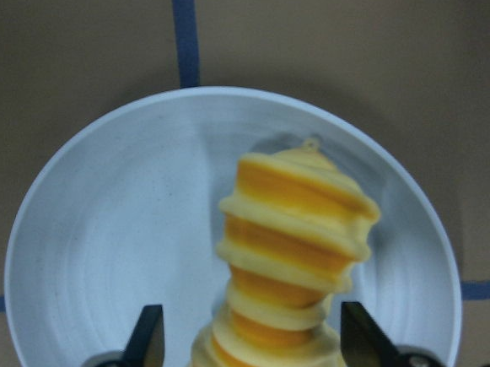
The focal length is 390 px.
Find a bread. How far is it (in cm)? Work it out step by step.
Position in the image: (296, 229)
Endpoints: (221, 258), (349, 285)
Apparent size = √((349 − 221)² + (285 − 258)²) = 131 px
True size ≈ 5.0 cm
Depth = focal length × true size / apparent size = 390 × 5.0 / 131 = 14.9 cm
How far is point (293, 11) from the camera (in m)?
0.171
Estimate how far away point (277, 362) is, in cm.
14.5
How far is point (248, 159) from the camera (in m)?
0.152
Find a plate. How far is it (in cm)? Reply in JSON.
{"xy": [119, 229], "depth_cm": 19.6}
